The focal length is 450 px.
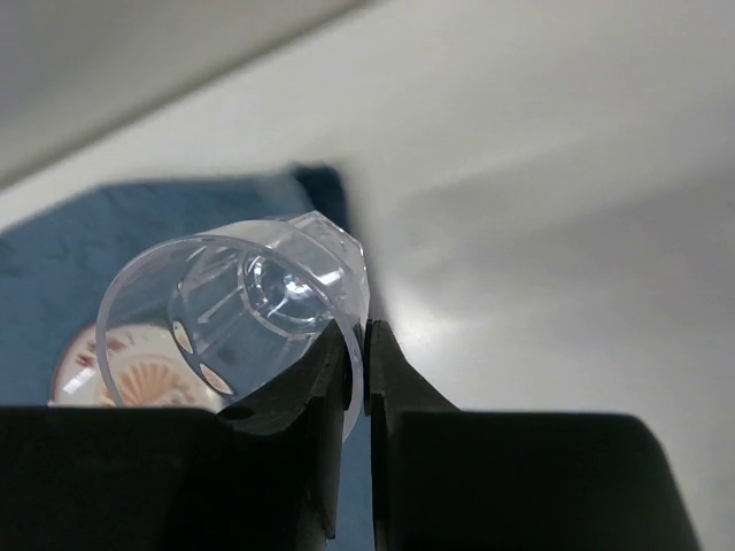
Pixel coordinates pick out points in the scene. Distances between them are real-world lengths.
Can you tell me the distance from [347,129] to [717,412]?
0.31m

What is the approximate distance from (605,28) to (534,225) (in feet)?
0.44

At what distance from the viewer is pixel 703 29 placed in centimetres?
27.1

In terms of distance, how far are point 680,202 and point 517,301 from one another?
11.6cm

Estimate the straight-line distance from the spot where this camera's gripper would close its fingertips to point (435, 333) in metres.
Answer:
0.18

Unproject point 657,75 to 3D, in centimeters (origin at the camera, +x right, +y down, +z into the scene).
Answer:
(17.5, -12.3, 27.8)

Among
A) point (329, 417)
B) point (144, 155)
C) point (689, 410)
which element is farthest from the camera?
point (144, 155)

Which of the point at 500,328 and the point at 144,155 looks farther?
the point at 144,155

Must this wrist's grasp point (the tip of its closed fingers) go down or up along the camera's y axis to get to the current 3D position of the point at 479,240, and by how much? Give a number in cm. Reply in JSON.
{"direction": "up", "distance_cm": 4.1}

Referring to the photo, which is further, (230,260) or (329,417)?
(230,260)

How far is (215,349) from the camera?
204mm

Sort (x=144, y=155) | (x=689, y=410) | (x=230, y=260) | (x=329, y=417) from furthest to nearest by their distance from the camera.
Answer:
(x=144, y=155) → (x=689, y=410) → (x=230, y=260) → (x=329, y=417)

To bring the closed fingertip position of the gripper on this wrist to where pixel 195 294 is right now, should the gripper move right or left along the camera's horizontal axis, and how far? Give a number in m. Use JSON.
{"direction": "left", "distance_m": 0.075}

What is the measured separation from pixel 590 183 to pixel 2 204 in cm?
54.7

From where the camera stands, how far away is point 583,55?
0.29 m

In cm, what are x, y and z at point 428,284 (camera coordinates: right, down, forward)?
(3.7, 0.9, 32.3)

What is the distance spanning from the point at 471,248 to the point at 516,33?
5.85 inches

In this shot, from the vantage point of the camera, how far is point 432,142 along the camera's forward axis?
0.32 meters

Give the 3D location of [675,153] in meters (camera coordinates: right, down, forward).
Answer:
(0.184, -0.074, 0.276)

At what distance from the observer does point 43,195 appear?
0.44m

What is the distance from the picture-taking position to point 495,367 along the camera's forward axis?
310 millimetres

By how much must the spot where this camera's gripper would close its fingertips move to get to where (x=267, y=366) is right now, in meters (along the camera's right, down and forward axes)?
(-0.045, 0.025, 0.059)

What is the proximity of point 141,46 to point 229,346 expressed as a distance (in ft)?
0.79

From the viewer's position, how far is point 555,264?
29.8cm

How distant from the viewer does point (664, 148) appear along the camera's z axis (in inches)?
10.93

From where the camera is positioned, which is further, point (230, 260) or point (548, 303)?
point (548, 303)

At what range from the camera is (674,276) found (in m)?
0.28
